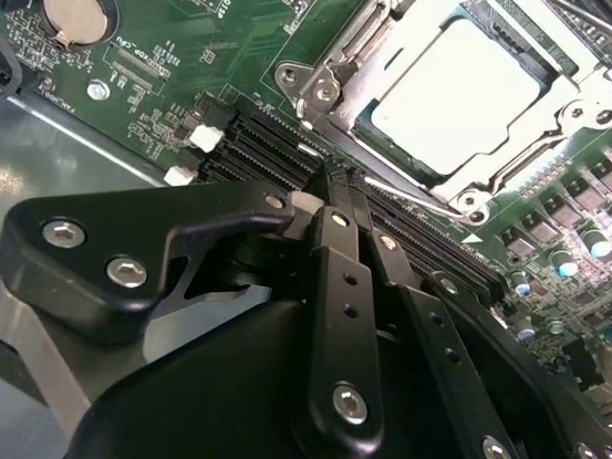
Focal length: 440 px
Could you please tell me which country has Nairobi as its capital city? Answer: Kenya
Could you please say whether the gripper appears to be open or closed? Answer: It looks closed or nearly closed.
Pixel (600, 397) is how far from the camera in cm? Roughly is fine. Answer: Roughly 21 cm from the viewpoint.
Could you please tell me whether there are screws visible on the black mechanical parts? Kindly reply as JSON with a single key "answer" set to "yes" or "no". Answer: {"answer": "yes"}
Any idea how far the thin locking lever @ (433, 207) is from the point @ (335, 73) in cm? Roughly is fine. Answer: Looks like 7 cm.
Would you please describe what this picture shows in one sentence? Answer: A black robotic gripper reaches over a green computer motherboard with a processor socket, dark memory slots and a round coin battery.
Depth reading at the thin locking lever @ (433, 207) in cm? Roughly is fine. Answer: I'd say 17 cm.
